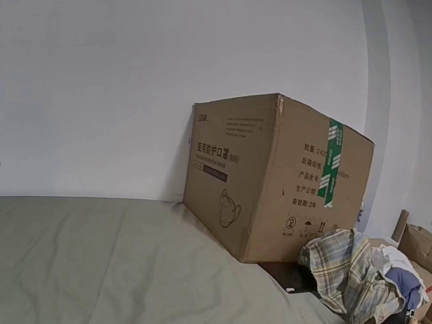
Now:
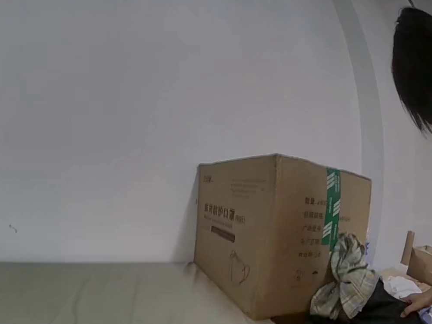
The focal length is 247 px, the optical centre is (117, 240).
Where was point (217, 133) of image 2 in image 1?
[217, 74]
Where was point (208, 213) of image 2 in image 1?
[201, 153]
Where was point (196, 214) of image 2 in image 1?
[188, 154]
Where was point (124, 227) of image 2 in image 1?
[112, 162]
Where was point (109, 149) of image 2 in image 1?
[100, 80]
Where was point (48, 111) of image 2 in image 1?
[38, 41]
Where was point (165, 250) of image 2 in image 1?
[154, 188]
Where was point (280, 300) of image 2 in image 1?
[269, 245]
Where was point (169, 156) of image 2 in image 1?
[164, 92]
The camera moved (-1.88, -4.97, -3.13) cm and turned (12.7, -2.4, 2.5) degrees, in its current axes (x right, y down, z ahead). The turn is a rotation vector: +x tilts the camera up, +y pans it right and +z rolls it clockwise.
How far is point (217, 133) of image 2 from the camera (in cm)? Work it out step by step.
Match in image 1: (217, 74)
Lens distortion: too large to triangulate
Depth by eye ~ 111.5 cm
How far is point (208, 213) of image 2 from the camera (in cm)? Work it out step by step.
Match in image 1: (201, 153)
Lens distortion: too large to triangulate
Depth by eye ~ 106.2 cm
